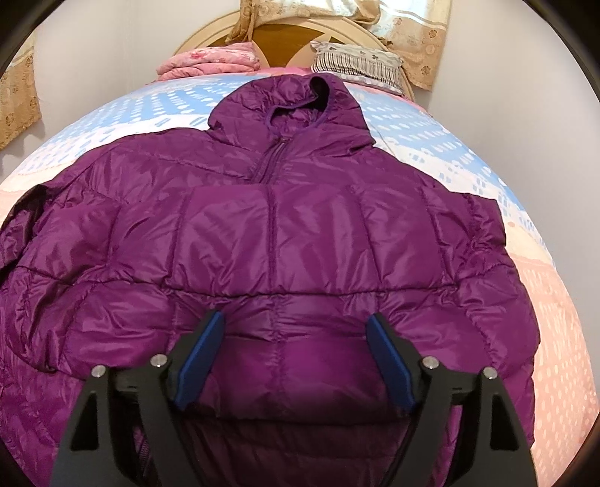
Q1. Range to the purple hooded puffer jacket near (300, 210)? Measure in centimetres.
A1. 15.1

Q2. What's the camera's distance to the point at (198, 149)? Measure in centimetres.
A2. 19.9

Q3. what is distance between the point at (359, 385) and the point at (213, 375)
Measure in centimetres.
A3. 6.2

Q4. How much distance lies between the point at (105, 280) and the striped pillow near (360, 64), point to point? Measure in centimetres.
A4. 150.2

